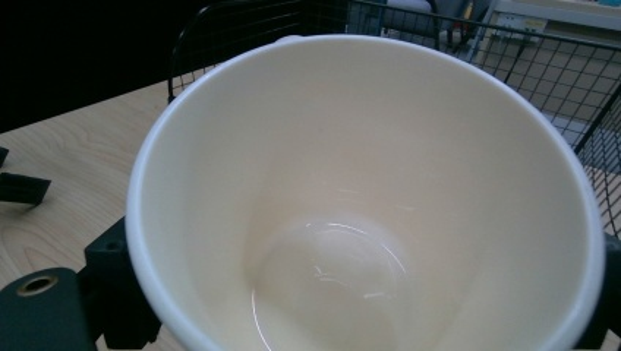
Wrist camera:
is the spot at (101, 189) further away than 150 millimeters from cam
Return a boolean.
true
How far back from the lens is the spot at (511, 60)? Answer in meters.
The depth is 1.375 meters.
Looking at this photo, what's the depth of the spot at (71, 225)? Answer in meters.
That's 0.283 meters.
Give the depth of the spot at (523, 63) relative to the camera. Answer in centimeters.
Close to 136.8 centimeters.
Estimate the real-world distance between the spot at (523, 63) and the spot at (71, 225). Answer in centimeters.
166.5 centimeters
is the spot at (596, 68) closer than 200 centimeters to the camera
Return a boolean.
true
